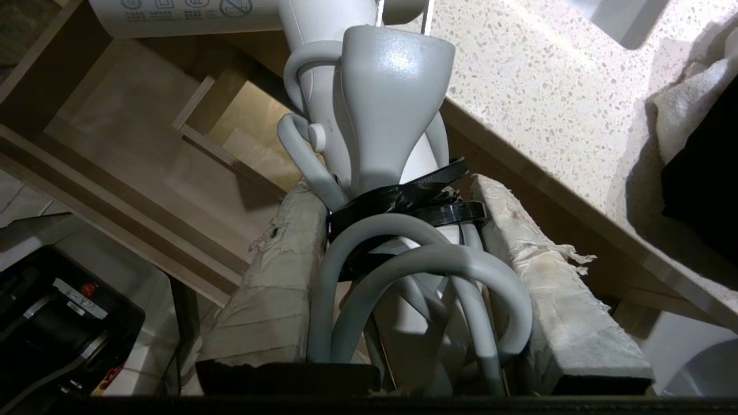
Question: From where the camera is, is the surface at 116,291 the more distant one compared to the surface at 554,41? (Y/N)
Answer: Y

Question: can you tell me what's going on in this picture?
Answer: a gripper with worn, taped jaws has a light grey hair dryer and its looped cord between them, above an open wooden drawer next to a speckled countertop.

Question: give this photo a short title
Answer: hair dryer over an open drawer

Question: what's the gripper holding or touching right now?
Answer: it's holding a pale grey hair dryer with its cord bundled up between the two jaws.

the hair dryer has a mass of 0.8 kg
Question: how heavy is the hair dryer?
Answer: the hair dryer's mass is 0.8 kg.

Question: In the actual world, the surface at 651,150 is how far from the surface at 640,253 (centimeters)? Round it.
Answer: 9

